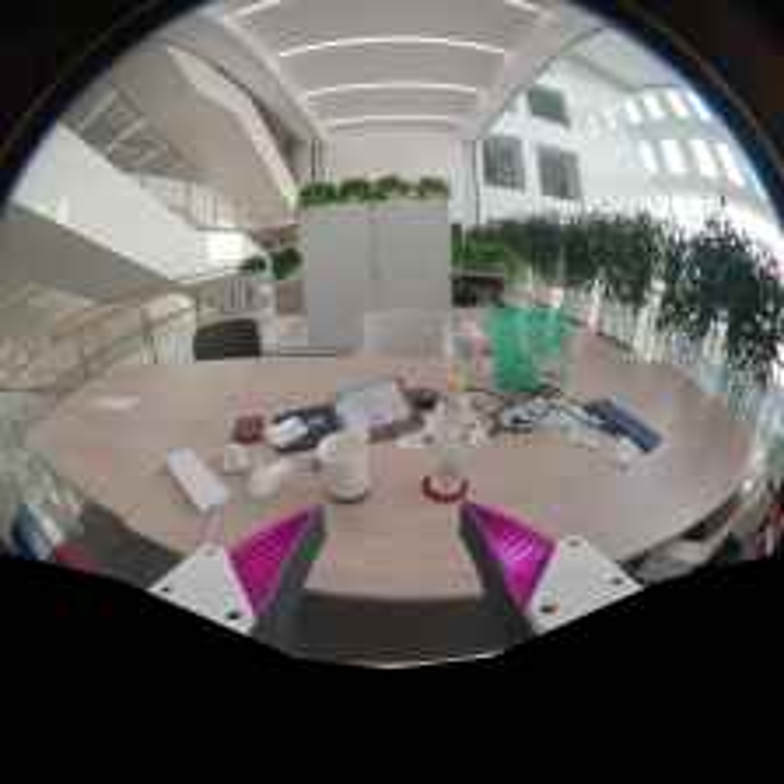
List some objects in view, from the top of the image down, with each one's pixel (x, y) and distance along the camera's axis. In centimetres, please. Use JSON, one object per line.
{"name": "white cabinet", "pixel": [358, 260], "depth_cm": 295.7}
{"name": "white chair", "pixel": [383, 334], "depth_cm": 132.1}
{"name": "black chair", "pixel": [236, 337], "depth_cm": 160.2}
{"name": "clear plastic bottle", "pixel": [467, 337], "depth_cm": 84.8}
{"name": "green shopping bag", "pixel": [530, 344], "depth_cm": 85.8}
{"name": "black cable", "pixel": [551, 393], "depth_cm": 82.8}
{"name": "magazine", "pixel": [383, 407], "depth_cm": 80.7}
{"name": "clear plastic bottle", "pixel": [453, 414], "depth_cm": 47.2}
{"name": "white mug", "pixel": [344, 463], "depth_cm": 48.3}
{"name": "white computer mouse", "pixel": [267, 477], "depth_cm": 54.2}
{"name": "white power strip", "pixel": [194, 477], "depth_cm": 52.8}

